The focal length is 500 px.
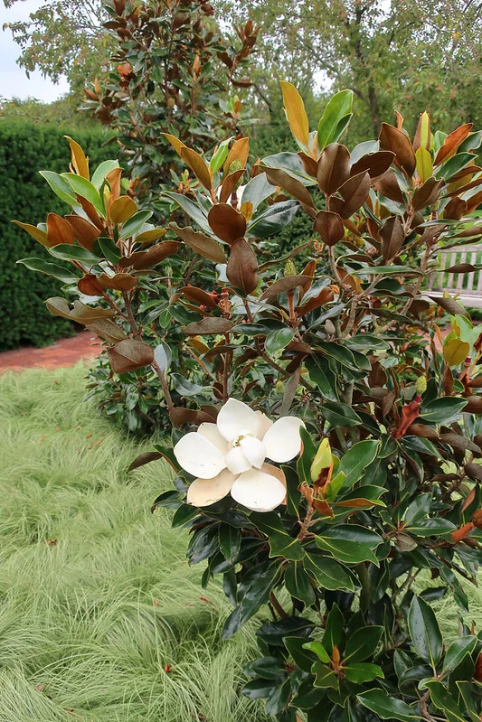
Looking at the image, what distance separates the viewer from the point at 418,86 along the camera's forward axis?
22.6 feet

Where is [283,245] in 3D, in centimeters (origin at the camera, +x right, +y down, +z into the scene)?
(54, -148, 642)

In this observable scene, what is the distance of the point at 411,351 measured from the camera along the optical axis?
5.34 feet

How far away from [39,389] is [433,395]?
11.8ft

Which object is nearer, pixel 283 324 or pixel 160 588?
pixel 283 324

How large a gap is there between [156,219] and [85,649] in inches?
82.2

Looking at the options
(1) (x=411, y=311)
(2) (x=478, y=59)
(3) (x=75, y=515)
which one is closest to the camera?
(1) (x=411, y=311)

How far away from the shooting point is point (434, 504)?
0.89 meters

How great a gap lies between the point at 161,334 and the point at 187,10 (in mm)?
1593

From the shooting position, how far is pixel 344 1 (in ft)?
25.7

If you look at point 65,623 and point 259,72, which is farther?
point 259,72

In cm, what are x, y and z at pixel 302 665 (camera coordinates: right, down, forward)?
(10, 48, 79)

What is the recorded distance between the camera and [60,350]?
570 cm

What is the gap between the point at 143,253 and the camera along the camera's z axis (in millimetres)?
766

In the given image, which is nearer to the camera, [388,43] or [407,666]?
[407,666]

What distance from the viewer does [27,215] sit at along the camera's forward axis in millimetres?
5500

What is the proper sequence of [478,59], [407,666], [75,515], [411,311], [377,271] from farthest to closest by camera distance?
[478,59] > [75,515] > [411,311] > [407,666] > [377,271]

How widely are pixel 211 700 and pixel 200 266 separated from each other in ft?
5.68

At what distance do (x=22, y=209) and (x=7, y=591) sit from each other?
4709 mm

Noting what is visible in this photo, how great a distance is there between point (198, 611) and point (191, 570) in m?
0.19

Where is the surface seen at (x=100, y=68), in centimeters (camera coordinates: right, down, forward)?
(-241, -504, 862)

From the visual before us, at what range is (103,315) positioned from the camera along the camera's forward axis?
2.31 feet

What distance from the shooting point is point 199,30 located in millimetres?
2477
